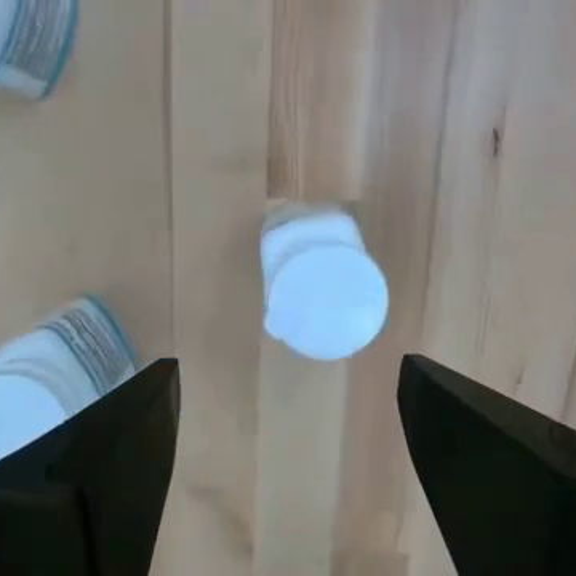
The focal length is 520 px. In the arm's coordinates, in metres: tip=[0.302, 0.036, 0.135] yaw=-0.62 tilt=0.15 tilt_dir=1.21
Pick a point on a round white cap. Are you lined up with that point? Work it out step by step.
Round white cap: at (322, 295)
Going straight down, the gripper lands at: (281, 310)
Gap right in the image ~ 0.012 m
Gap up in the image ~ 0.005 m
Image right, in the arm's axes = (cos(yaw), sin(yaw)) = (cos(-0.62), sin(-0.62)) = (0.814, -0.581)
Image up, in the arm's axes = (-sin(yaw), cos(yaw)) = (0.581, 0.814)
Move = gap right * image right + gap up * image up = 0.012 * (0.814, -0.581) + 0.005 * (0.581, 0.814) = (0.013, -0.003) m
New position = tip + move = (0.302, 0.036) + (0.013, -0.003) = (0.315, 0.033) m
Distance to move = sqrt(0.013**2 + (-0.003)**2) = 0.013 m
Lined up (within 0.02 m)? 0.013 < 0.02, so yes
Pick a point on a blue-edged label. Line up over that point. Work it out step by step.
Blue-edged label: at (95, 343)
Going straight down, the gripper lands at: (281, 310)
Gap right in the image ~ -0.078 m
Gap up in the image ~ -0.028 m
Image right, in the arm's axes = (cos(yaw), sin(yaw)) = (cos(-0.62), sin(-0.62)) = (0.814, -0.581)
Image up, in the arm's axes = (-sin(yaw), cos(yaw)) = (0.581, 0.814)
Move = gap right * image right + gap up * image up = -0.078 * (0.814, -0.581) + (-0.028) * (0.581, 0.814) = (-0.080, 0.023) m
New position = tip + move = (0.302, 0.036) + (-0.080, 0.023) = (0.222, 0.059) m
Distance to move = sqrt((-0.080)**2 + 0.023**2) = 0.083 m
Lined up before moving (within 0.02 m)? 0.083 >= 0.02, so no
